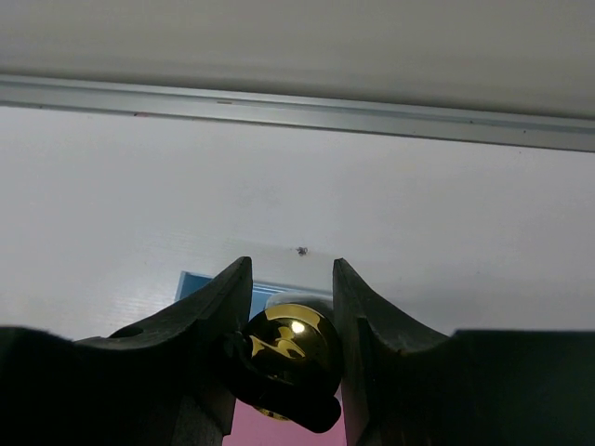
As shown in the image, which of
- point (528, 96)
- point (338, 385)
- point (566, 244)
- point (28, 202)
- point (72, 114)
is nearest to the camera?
point (338, 385)

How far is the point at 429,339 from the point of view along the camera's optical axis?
0.068 meters

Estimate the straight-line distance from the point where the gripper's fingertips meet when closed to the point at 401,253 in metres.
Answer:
0.261

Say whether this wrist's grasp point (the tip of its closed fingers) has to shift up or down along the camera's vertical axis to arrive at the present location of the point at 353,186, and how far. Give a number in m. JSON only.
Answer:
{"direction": "up", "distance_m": 0.057}

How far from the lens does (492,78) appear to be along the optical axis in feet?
1.257

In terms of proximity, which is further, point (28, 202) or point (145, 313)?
point (28, 202)

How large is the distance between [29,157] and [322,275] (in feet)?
1.277

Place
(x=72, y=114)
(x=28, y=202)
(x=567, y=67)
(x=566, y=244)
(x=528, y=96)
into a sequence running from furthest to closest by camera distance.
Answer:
(x=72, y=114) > (x=28, y=202) > (x=528, y=96) > (x=566, y=244) > (x=567, y=67)

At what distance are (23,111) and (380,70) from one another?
450mm

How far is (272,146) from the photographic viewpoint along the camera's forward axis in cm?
42.9

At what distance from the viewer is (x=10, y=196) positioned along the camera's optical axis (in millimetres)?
434

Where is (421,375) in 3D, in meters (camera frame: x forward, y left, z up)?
(0.043, -0.014, -0.019)

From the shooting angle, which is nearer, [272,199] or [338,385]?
[338,385]

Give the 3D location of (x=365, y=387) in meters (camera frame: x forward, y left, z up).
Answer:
(0.063, -0.010, -0.029)

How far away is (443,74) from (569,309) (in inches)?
10.74

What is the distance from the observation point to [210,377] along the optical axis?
8.5cm

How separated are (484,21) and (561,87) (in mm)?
138

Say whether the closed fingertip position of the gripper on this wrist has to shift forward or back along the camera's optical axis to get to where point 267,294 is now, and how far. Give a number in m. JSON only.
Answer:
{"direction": "forward", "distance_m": 0.231}

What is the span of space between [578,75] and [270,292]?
38.0 cm

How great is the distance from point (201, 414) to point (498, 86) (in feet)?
1.426

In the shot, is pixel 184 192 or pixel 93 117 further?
pixel 93 117

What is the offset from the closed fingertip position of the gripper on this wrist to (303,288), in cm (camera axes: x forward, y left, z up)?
(23.4, -0.4, -5.2)

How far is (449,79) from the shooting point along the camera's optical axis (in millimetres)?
395

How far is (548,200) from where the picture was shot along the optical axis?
39.1 cm

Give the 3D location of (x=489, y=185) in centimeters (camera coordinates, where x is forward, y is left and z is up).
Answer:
(39.9, -20.2, 3.8)

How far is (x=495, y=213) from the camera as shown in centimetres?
39.1

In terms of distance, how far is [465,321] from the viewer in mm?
364
